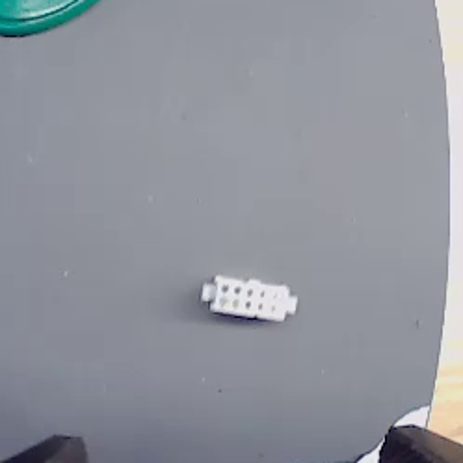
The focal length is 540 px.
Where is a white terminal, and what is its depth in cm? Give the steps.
Location: (253, 300)
Opposite edges: (201, 293), (296, 305)
Size in the image = sqrt((296 - 201)^2 + (305 - 293)^2) = 96 px
Real size ≈ 3.1 cm
Depth = focal length * real size / size in the image = 540 * 3.1 / 96 = 17.4 cm
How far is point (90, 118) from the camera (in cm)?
19.3
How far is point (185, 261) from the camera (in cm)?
18.4
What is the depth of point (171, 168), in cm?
19.0
